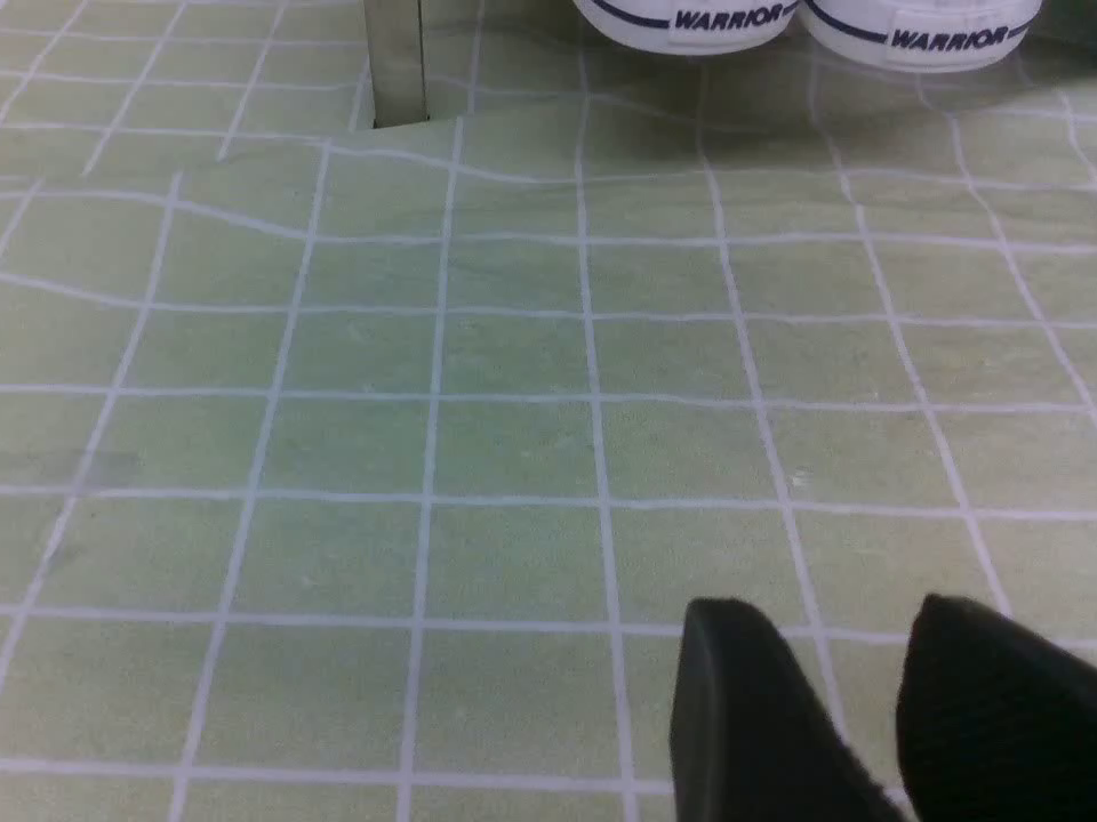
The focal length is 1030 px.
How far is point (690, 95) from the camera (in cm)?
41.7
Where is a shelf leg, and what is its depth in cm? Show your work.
Position in the image: (395, 63)
Endpoints: (368, 64), (425, 60)
Apparent size = sqrt((425 - 368)^2 + (64 - 60)^2) = 57 px
Real size: about 2.1 cm
Depth = focal length * real size / apparent size = 1030 * 2.1 / 57 = 37.9 cm
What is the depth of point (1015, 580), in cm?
25.7
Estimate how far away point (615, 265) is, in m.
0.35
